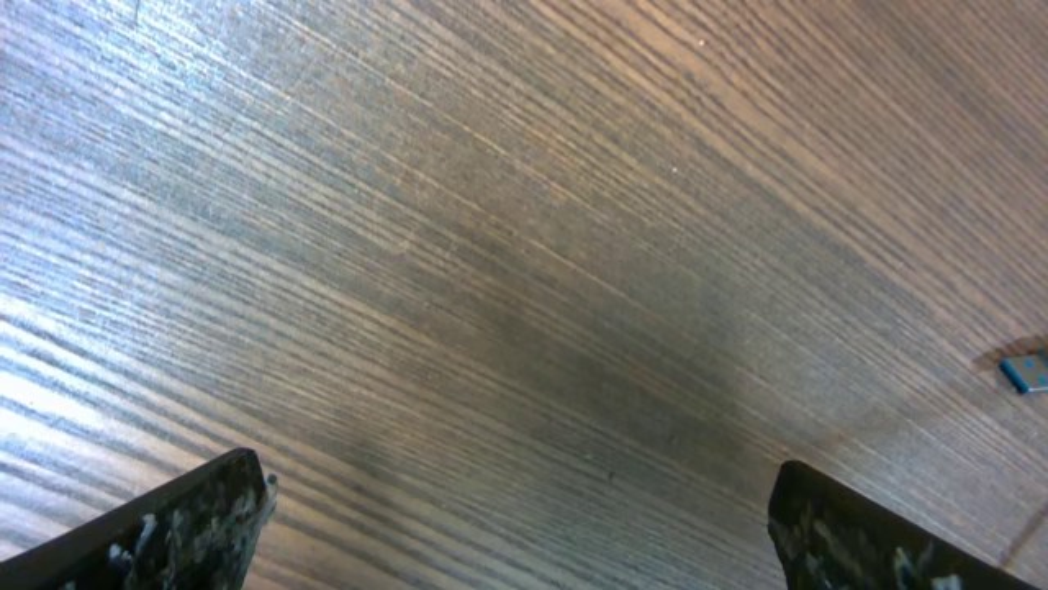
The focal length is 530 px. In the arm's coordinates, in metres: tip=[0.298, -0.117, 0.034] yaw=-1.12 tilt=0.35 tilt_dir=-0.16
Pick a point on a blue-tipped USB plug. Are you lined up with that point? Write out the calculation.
Blue-tipped USB plug: pixel (1024, 369)
Going straight down, the gripper lands at: (485, 394)
Gap right in the image ≈ 0.181 m
Gap up in the image ≈ -0.003 m
Image right, in the arm's axes = (cos(yaw), sin(yaw)) = (cos(-1.12), sin(-1.12)) = (0.436, -0.900)
Image up, in the arm's axes = (-sin(yaw), cos(yaw)) = (0.900, 0.436)
Move = gap right × image right + gap up × image up = 0.181 × (0.436, -0.900) + (-0.003) × (0.900, 0.436) = (0.076, -0.164) m
Target = tip + move = (0.298, -0.117) + (0.076, -0.164) = (0.374, -0.281) m
Length of the move = √(0.076² + (-0.164)²) = 0.181 m
Lined up (within 0.02 m)? 0.181 ≥ 0.02, so no
